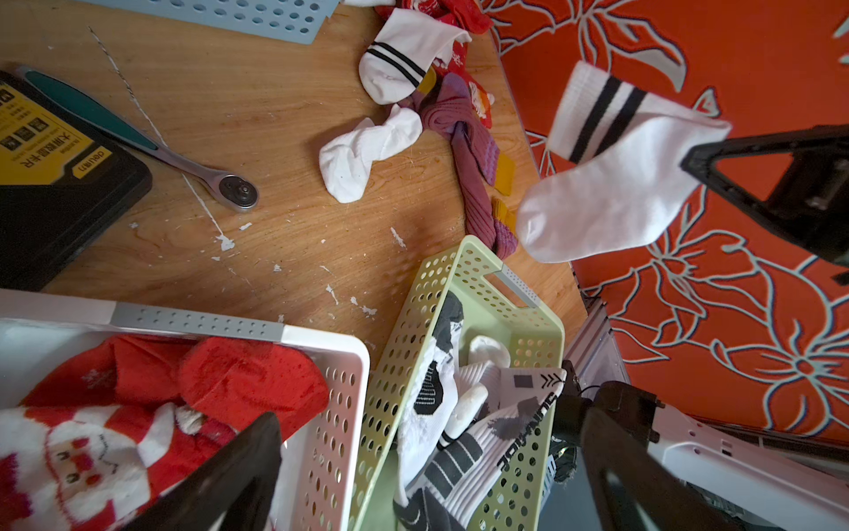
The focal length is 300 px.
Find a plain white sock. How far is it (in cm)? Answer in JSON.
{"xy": [372, 142], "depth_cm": 32.8}
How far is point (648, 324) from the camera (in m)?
0.636
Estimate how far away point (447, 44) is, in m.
0.371
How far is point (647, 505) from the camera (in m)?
0.066
